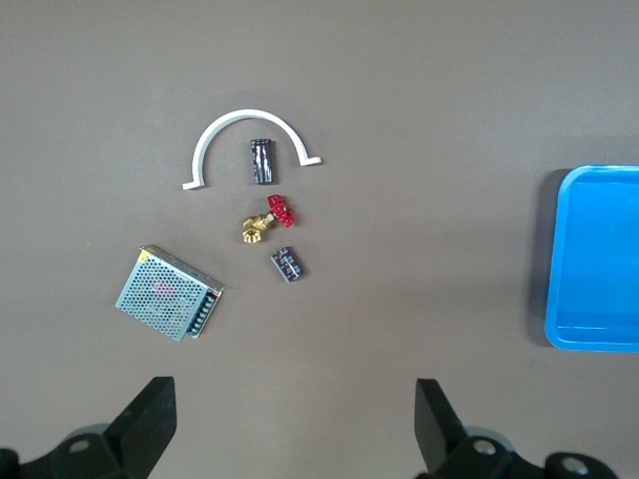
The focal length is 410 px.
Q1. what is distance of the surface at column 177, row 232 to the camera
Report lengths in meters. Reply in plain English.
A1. 0.617 meters.

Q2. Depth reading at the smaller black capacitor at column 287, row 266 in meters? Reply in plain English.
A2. The smaller black capacitor at column 287, row 266 sits about 0.588 meters away.

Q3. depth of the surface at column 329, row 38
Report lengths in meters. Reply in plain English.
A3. Somewhere near 0.568 meters.

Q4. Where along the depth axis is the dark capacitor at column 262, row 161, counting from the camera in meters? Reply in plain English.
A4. 0.574 meters from the camera.

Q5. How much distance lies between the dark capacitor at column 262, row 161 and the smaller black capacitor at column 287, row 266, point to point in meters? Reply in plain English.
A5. About 0.153 meters apart.

